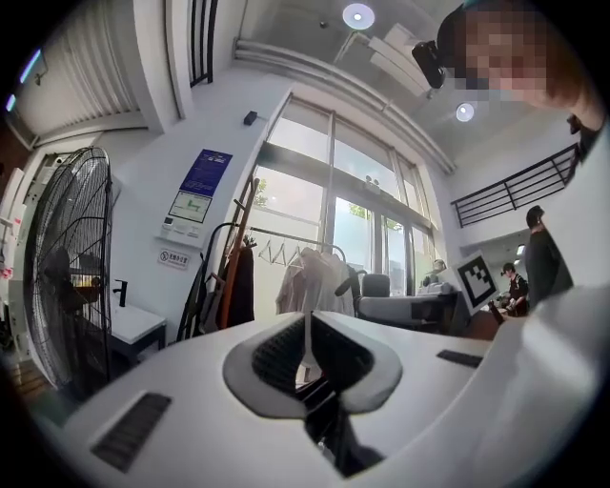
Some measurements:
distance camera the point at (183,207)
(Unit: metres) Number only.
0.868

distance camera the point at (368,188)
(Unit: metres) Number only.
2.030

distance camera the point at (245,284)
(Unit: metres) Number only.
0.684

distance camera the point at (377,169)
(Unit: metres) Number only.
2.584

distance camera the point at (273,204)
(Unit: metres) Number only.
1.565

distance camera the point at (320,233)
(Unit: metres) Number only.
1.634

